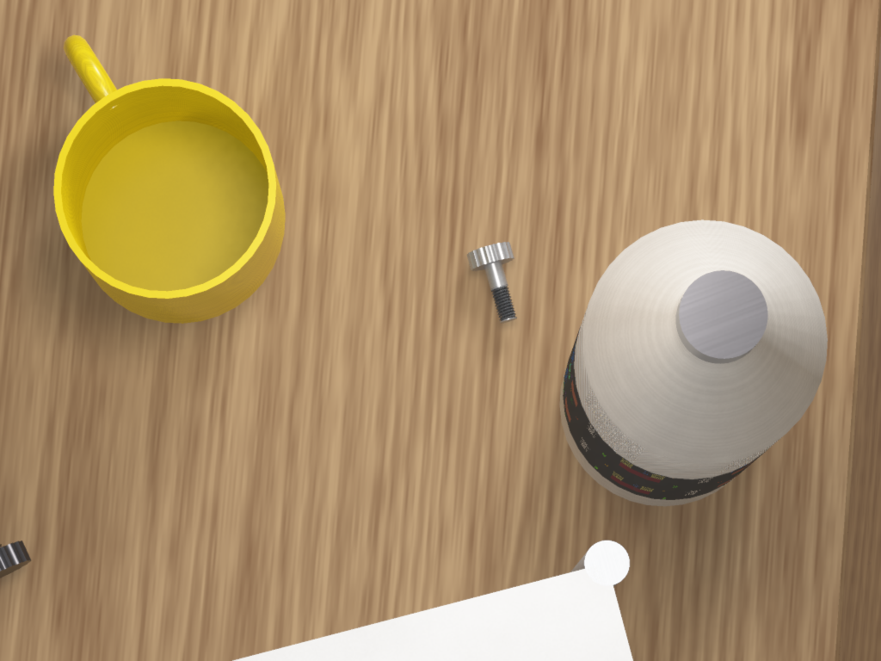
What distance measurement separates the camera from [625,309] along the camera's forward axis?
1.203 m

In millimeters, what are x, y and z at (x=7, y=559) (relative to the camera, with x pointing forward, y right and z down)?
(1422, -181, 96)

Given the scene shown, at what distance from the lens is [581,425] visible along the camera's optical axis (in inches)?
53.04

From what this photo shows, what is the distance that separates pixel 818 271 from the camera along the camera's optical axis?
1.464 metres

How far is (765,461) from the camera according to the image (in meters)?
1.455

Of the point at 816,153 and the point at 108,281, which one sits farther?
the point at 816,153

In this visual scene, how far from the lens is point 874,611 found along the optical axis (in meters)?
2.182

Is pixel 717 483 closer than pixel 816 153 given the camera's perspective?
Yes

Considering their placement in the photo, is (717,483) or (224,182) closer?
(717,483)

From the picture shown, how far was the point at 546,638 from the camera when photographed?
114.7 centimetres

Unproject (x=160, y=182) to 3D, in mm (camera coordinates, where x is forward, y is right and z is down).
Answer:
(1464, -120, -63)

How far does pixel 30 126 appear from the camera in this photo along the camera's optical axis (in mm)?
1471

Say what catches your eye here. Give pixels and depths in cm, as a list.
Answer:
- mug (168, 195): 146.4 cm

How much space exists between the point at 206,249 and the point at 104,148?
0.061m

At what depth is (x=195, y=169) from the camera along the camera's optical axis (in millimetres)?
1465

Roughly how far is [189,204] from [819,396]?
0.924 feet

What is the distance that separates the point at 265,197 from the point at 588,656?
0.379m
